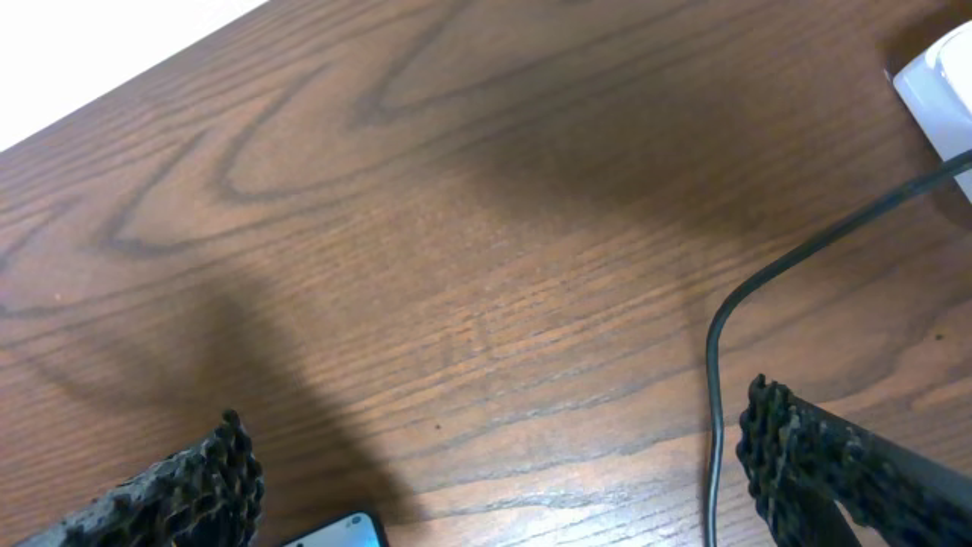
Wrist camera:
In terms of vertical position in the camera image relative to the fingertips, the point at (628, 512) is further down.
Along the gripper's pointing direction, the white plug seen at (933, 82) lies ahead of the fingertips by 152 millimeters.
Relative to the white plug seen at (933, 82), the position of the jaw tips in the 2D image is lower.
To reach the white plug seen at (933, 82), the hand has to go right.
